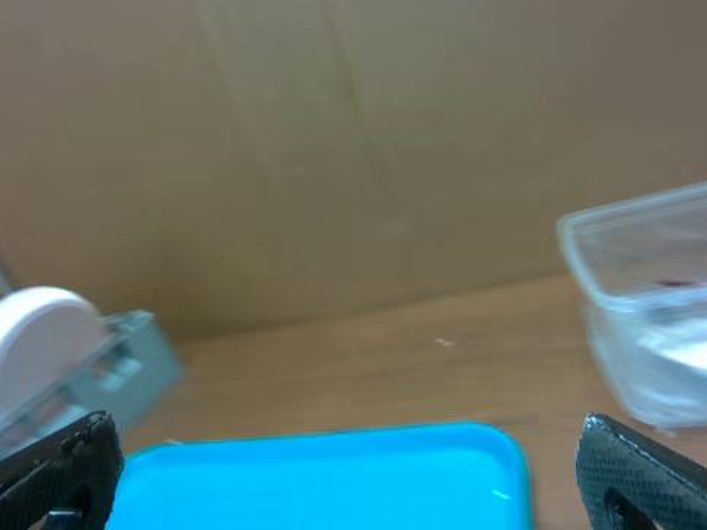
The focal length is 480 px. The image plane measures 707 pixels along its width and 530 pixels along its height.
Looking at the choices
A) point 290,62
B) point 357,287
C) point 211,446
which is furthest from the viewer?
point 357,287

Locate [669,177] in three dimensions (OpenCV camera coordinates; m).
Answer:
(0.346, -0.096, 0.523)

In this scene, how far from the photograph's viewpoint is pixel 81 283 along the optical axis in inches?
33.03

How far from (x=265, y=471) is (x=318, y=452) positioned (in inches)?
2.12

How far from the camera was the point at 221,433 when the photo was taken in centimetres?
52.3

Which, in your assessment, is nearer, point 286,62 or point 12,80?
point 286,62

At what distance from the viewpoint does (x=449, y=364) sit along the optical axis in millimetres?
502

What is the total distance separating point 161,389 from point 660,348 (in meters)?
0.601

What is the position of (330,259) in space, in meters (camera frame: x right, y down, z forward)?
(-0.032, -0.008, 0.677)

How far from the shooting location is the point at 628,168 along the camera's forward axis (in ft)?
1.740

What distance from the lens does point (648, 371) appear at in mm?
329

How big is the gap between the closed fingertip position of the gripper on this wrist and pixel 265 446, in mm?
392

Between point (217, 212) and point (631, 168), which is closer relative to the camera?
point (631, 168)

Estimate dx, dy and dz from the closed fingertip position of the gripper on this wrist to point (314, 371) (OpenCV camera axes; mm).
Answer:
(-46, 96, 490)

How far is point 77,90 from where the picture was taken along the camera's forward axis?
0.666 meters

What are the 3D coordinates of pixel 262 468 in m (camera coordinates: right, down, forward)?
(-0.084, 0.189, 0.441)

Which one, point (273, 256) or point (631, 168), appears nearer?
point (631, 168)

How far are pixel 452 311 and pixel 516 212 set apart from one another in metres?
0.144

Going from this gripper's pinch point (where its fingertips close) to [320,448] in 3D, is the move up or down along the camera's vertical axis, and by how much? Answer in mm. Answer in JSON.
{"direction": "down", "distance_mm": 131}

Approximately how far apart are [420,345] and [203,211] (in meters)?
0.371

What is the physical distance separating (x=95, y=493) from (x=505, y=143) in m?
0.548

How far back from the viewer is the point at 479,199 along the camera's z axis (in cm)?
58.7

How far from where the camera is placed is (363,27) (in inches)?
21.05

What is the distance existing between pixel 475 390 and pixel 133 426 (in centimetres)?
43.8

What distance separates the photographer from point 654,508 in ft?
0.238

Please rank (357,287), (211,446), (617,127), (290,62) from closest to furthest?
(211,446)
(617,127)
(290,62)
(357,287)

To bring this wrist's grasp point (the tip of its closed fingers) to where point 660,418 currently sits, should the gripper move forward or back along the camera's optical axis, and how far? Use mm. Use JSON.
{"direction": "forward", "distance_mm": 244}
